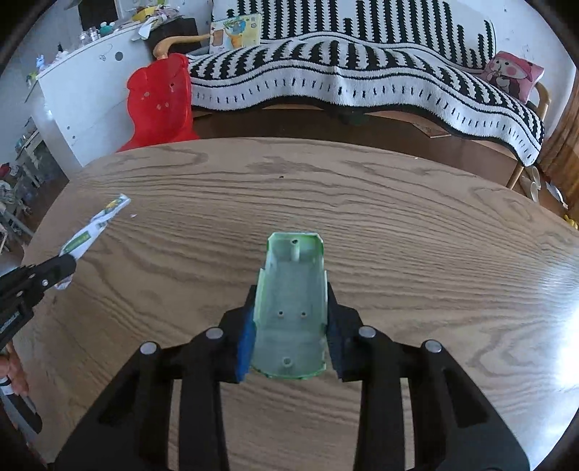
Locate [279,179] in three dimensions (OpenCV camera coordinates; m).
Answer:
(-0.011, -0.057, 0.210)

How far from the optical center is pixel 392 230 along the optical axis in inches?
6.59

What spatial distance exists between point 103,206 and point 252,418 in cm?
31.2

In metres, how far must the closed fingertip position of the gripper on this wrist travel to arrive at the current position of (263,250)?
0.052

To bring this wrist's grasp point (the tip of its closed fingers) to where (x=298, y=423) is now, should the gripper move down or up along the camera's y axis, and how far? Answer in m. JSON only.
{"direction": "down", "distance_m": 0.074}

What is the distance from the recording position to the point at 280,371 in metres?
0.087

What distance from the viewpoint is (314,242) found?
0.417 feet

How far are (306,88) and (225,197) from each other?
587 millimetres

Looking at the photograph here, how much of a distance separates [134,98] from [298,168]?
34.74 inches

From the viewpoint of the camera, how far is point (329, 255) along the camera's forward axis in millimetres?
160

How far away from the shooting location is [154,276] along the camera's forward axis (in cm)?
16.2

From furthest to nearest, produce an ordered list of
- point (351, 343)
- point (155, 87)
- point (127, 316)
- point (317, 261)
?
point (155, 87) → point (127, 316) → point (317, 261) → point (351, 343)

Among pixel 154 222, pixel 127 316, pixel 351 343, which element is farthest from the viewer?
pixel 154 222

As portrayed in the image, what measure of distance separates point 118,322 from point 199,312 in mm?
85

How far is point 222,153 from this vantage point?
9.74 inches

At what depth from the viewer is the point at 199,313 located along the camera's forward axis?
0.143 m

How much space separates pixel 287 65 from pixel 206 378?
763 millimetres

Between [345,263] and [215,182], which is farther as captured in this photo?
[215,182]

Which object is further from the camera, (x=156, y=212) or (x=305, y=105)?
(x=305, y=105)

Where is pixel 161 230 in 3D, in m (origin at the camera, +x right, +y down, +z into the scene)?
(-0.125, -0.007, 0.190)

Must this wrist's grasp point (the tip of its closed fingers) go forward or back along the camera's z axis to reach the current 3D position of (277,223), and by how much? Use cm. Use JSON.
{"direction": "forward", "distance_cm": 5.2}

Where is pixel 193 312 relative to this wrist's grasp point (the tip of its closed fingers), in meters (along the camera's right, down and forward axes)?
(-0.071, 0.018, 0.014)

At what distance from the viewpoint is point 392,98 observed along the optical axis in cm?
53.8

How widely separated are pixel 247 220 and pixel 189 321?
95 mm

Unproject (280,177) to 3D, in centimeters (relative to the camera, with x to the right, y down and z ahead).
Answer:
(-1.0, -5.9, 21.2)

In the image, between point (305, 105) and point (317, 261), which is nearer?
point (317, 261)

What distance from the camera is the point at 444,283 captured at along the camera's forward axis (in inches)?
5.39
